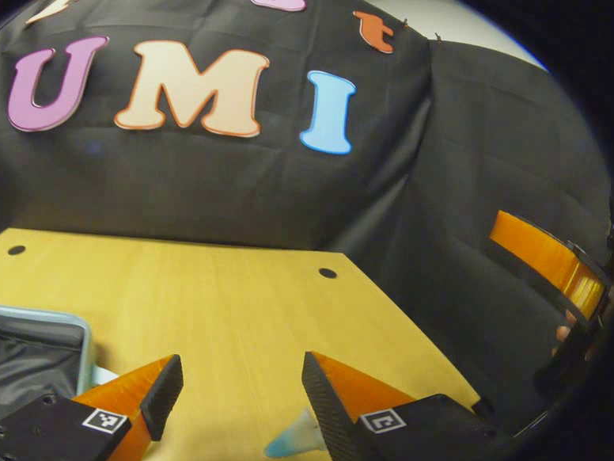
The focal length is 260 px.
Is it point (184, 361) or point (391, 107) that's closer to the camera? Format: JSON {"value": "point (184, 361)"}
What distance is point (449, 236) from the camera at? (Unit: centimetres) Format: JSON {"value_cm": 81.3}
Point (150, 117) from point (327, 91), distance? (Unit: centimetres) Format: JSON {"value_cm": 45.7}
